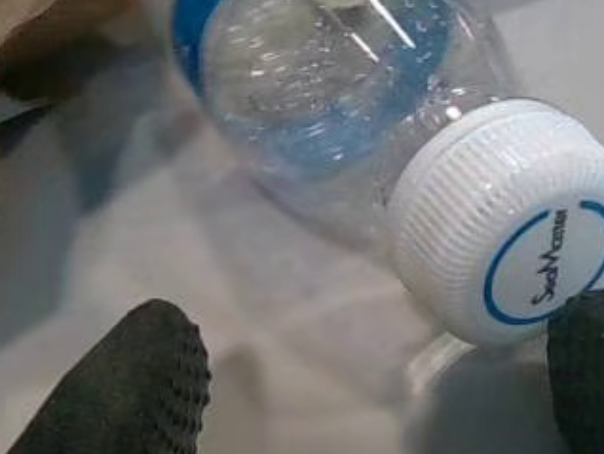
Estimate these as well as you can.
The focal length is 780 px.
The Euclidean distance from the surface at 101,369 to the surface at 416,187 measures 4.2 centimetres.
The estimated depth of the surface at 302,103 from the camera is 11.9 centimetres.
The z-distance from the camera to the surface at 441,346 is 11.9 centimetres.
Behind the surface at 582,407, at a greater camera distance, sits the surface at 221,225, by 6.8 centimetres.
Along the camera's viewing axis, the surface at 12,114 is 21.8 centimetres out.
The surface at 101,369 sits 8.3 centimetres from the camera.
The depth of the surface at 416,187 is 9.4 centimetres.
